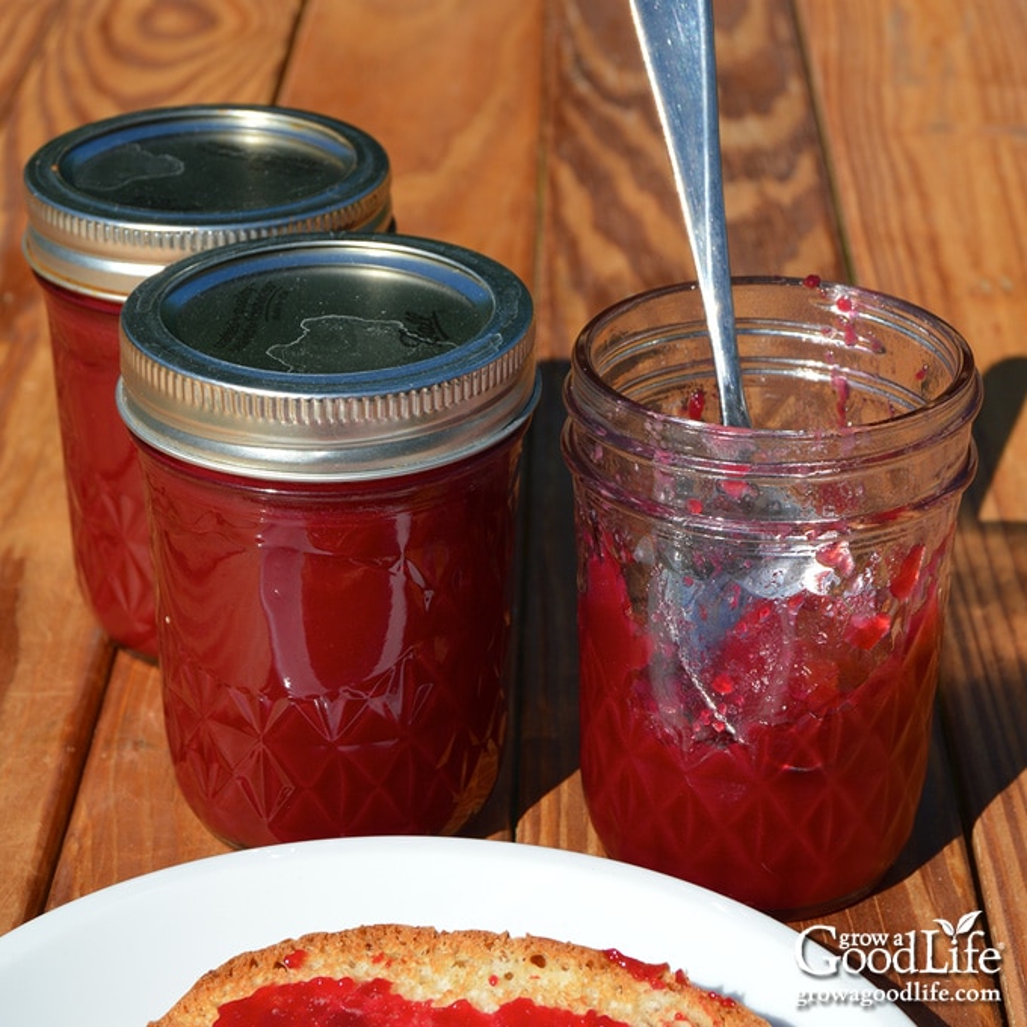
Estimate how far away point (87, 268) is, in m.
0.67
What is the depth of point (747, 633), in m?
0.61
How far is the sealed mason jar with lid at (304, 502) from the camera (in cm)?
61.3
